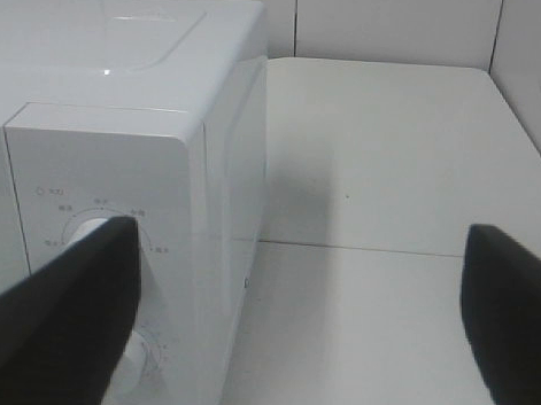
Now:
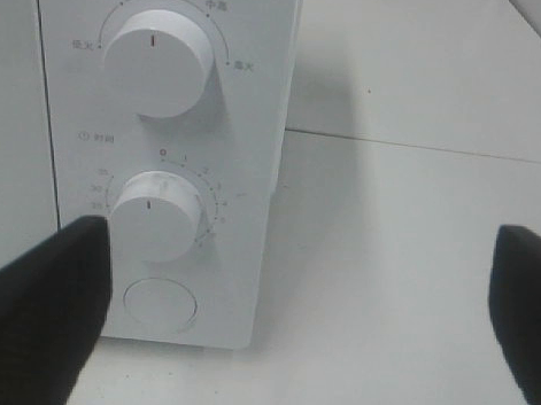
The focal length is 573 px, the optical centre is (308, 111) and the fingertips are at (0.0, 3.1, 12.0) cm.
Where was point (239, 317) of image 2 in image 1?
out of view
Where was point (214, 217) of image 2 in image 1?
[159, 357]
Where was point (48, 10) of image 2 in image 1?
[26, 223]
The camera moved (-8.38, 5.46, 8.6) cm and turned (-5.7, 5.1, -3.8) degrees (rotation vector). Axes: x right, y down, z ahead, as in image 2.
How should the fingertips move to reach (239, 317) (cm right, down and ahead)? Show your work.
Same point in image 1: out of view, so can't triangulate
Estimated depth ≈ 28.7 cm
Right of the camera = (x − centre x) × depth / focal length = (239 − 308) × 28.7 / 573 = -3.5 cm
Down from the camera = (y − centre y) × depth / focal length = (317 − 111) × 28.7 / 573 = 10.3 cm
Offset = (right, down, depth) − fingertips = (-3.5, 10.3, 28.7) − (0.0, 3.1, 12.0) = (-3.5, 7.2, 16.7) cm
Would closing now pinch that exact spot? no
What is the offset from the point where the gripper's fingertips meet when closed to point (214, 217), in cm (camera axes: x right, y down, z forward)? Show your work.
Same point in image 1: (159, 357)
Lens distortion: small
With the camera's turn undone = (159, 357) rotated by (5.7, -5.1, 3.8) degrees = (95, 286)
Parallax in x = 95 − 214 = -119 px
Pixels from centre = 95 − 308 = -213 px
Depth = (focal length × move right − pixels from centre × move ahead) / parallax = (573 × (-8.38) − (-213) × 8.6) / (-119) = (-4801.74 − (-1831.8)) / (-119) = -2969.94 / (-119) = 25.0 cm
Right of the camera = (x − centre x) × depth / focal length = (214 − 308) × 25.0 / 573 = -4.1 cm
Down from the camera = (y − centre y) × depth / focal length = (217 − 111) × 25.0 / 573 = 4.6 cm
Offset = (right, down, depth) − fingertips = (-4.1, 4.6, 25.0) − (0.0, 3.1, 12.0) = (-4.1, 1.5, 13.0) cm
Would closing now pinch that exact spot? no
